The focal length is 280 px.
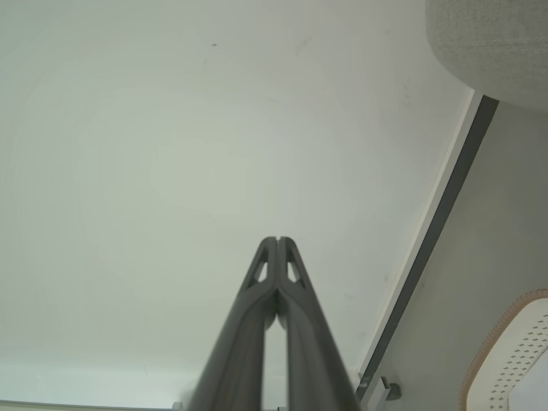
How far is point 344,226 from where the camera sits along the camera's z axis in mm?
701

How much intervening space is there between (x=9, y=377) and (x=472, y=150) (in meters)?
1.595

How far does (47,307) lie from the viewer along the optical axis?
786 mm

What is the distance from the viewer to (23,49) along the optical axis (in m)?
0.517

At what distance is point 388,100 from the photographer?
1.878 feet

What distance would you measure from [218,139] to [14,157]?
44.4cm

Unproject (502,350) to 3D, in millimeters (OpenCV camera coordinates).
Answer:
(333, 211, 372)

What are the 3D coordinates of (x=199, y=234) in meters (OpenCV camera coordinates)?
(-0.191, 0.075, 0.704)

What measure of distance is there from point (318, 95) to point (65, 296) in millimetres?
859

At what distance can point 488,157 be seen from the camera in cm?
59.9

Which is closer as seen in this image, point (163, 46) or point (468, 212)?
point (163, 46)

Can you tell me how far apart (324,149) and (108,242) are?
1.903 ft

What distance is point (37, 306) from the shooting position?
0.782 metres

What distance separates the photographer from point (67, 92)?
55.3 centimetres

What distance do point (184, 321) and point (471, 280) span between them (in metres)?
0.792

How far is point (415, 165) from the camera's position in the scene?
63.4cm

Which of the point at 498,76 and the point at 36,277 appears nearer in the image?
the point at 498,76

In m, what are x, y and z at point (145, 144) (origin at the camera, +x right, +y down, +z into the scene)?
(-0.273, -0.128, 0.603)

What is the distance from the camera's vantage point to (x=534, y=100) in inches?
9.44

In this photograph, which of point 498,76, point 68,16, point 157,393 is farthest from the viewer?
point 157,393

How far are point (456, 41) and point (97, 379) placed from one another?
132.1 centimetres

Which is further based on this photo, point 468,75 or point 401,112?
point 401,112

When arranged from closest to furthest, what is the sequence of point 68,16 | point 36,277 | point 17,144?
point 68,16, point 17,144, point 36,277
